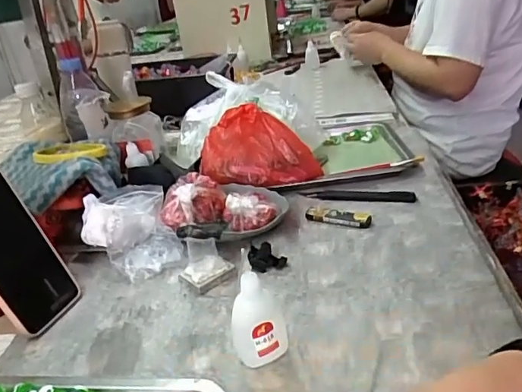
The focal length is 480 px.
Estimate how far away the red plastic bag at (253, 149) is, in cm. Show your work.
Opposite edges: (199, 169), (322, 169)
Physical span: about 16.5 cm
Span in the image = 322 - 199 = 123 px
Distance from the camera = focal length * physical span / span in the image = 480 * 16.5 / 123 = 64.4 cm
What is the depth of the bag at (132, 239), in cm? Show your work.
Opposite edges: (80, 237), (178, 237)
Physical span: about 11.6 cm
Span in the image = 178 - 80 = 98 px
Distance from the camera = focal length * physical span / span in the image = 480 * 11.6 / 98 = 56.8 cm
